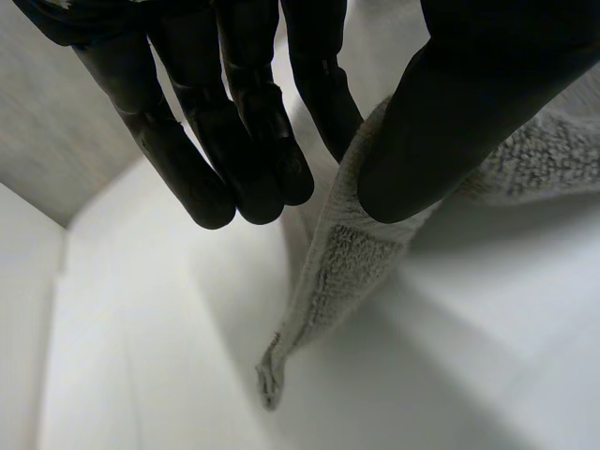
The range from the camera to pixel (205,234) is 28.6 centimetres.
Straight-line distance, pixel (159,416) to pixel (79,187): 44.7 centimetres.
Measured from the camera, the closer of pixel (42,252) and pixel (185,290) is pixel (185,290).
